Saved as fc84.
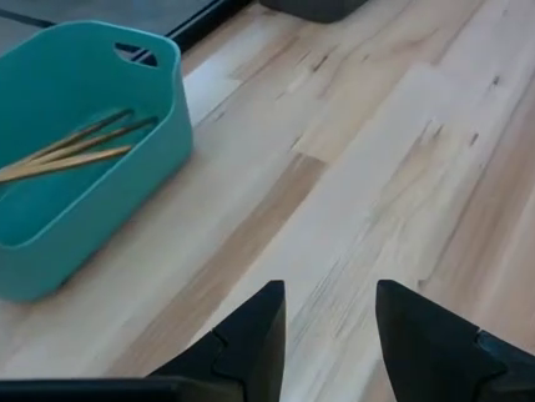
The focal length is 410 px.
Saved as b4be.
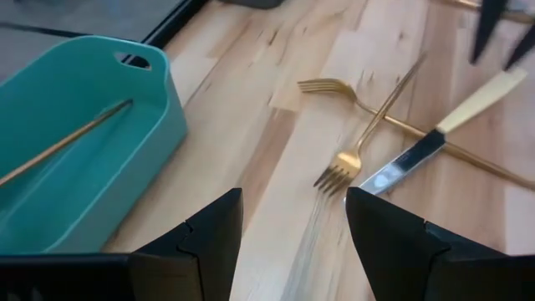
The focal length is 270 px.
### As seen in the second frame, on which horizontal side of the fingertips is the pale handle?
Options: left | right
right

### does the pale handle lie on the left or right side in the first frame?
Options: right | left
left

